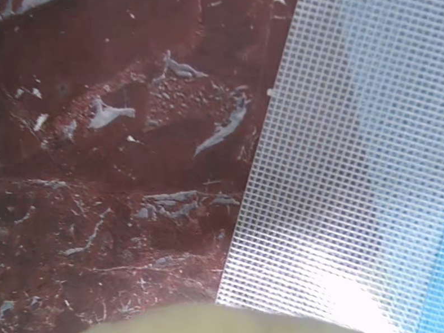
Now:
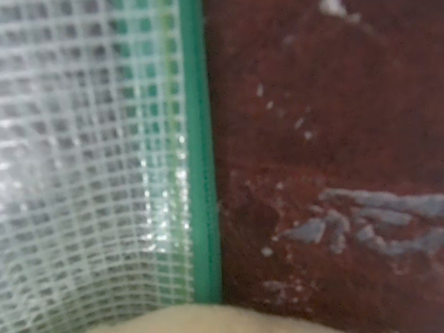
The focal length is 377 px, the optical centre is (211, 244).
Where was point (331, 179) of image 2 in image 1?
[145, 192]
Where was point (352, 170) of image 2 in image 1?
[151, 187]
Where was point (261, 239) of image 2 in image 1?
[127, 219]
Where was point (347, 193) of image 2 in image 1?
[152, 196]
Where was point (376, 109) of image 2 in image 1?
[153, 166]
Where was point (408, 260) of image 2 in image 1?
[180, 218]
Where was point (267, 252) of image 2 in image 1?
[130, 224]
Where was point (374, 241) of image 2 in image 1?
[167, 213]
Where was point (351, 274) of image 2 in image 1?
[163, 228]
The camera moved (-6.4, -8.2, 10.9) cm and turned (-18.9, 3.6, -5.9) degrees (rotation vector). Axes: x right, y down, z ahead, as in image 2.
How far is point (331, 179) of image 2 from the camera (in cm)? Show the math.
Same point in image 1: (145, 192)
Lens distortion: small
Without the rotation = (145, 192) rotated by (18.9, -3.6, 5.9) degrees = (125, 43)
Disparity in x = 125 - 331 = -206 px
Pixels from centre = 125 - 211 = -86 px
Depth = (focal length × move right - pixels from centre × move ahead) / disparity = (377 × (-6.4) - (-86) × 10.9) / (-206) = (-2412.8 - (-937.4)) / (-206) = -1475.4 / (-206) = 7.2 cm
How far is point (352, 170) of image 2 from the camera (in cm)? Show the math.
Same point in image 1: (151, 187)
Lens distortion: small, but non-square pixels can throw off triangulation
Estimated depth ≈ 6.9 cm
